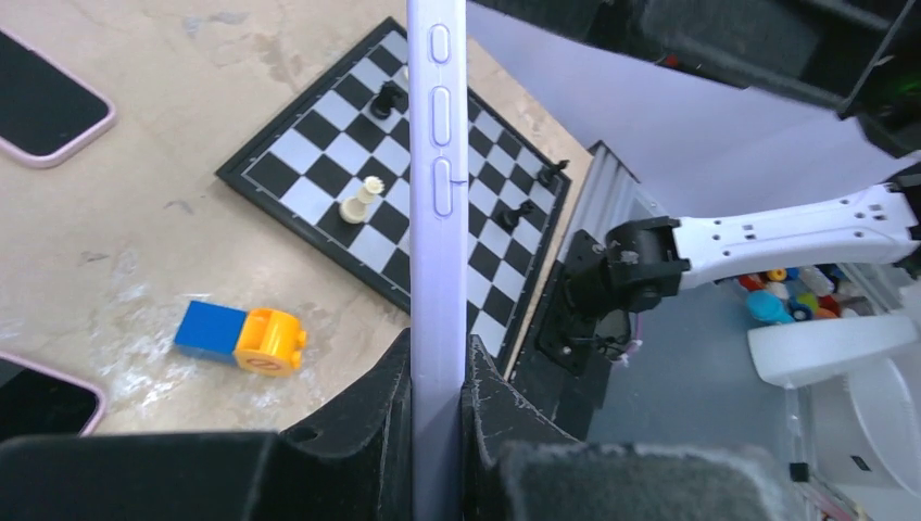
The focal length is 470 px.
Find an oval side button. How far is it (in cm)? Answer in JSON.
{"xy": [439, 167], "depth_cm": 9.3}
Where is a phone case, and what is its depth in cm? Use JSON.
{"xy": [36, 162], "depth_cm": 32.0}
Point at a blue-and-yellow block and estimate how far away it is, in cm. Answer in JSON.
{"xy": [254, 341], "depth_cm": 31.3}
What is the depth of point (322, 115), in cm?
45.3
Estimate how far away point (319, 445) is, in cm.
6.6
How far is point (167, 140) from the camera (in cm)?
38.3
